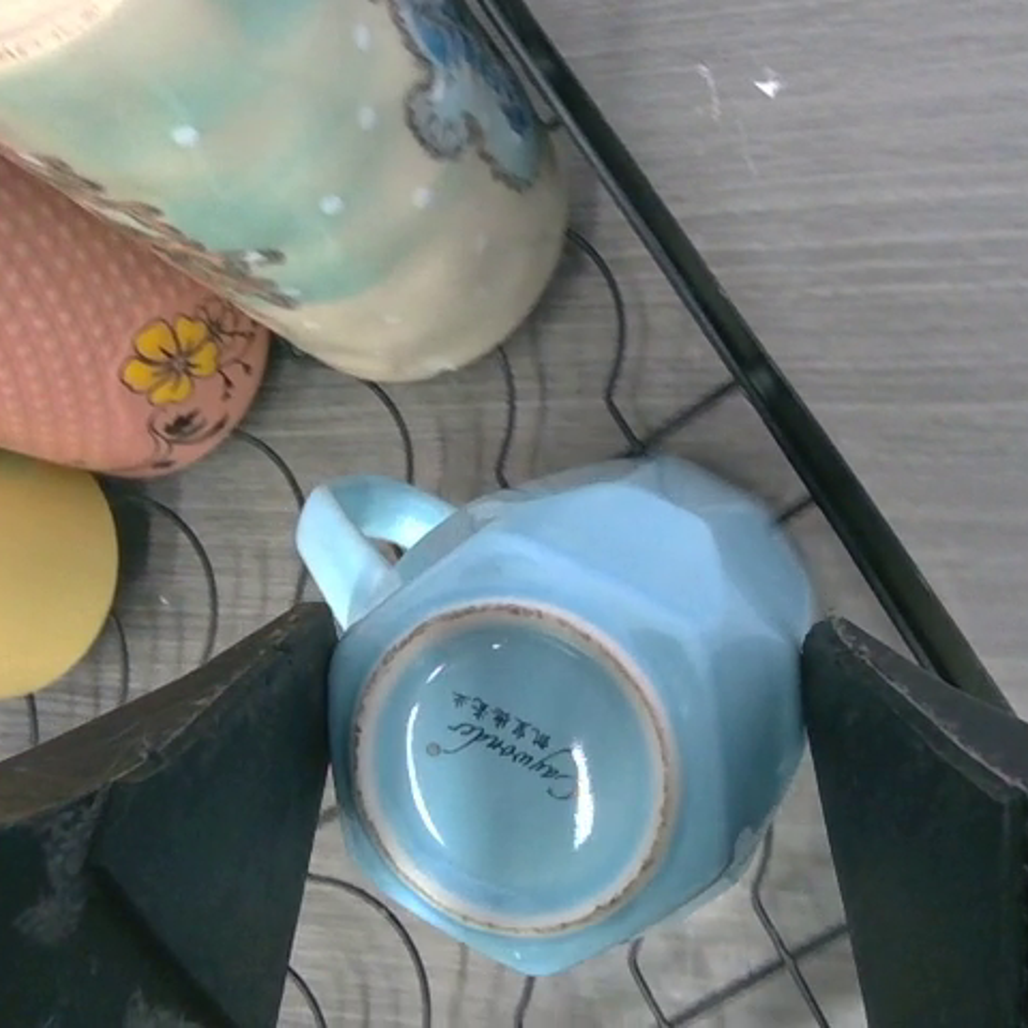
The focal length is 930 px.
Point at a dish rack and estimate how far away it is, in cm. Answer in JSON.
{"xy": [566, 401], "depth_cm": 26.5}
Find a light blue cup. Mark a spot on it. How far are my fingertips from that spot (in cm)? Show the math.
Where the fingertips would meet: pixel (571, 637), depth ≈ 14.9 cm
Light blue cup: pixel (566, 712), depth ≈ 11.8 cm
Ahead = object depth - fingertip depth = 11.8 - 14.9 = -3.1 cm
Right of the fingertips ≈ 0.0 cm
Down from the fingertips ≈ 0.6 cm
Total distance = √(ahead² + right² + down²) = √((-3.1)² + 0.0² + 0.6²) = 3.2 cm
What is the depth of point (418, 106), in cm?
16.6
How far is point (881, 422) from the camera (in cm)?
25.3
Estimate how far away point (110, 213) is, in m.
0.157
